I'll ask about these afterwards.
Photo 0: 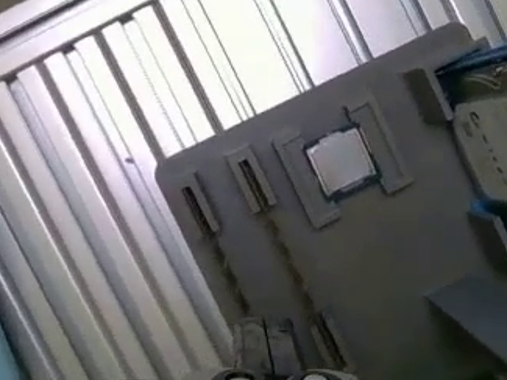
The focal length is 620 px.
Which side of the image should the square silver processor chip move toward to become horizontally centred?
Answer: left
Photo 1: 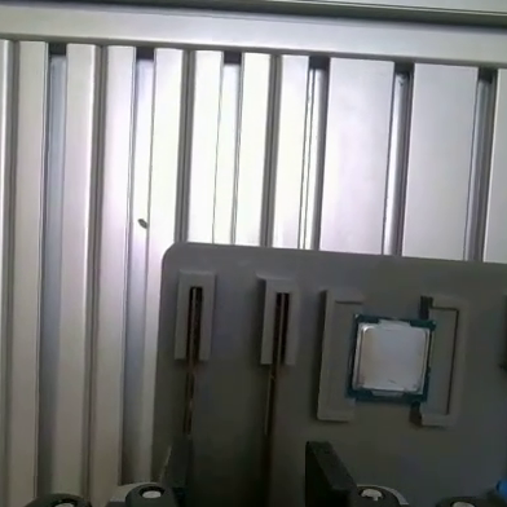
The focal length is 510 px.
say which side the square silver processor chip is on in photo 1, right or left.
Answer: right
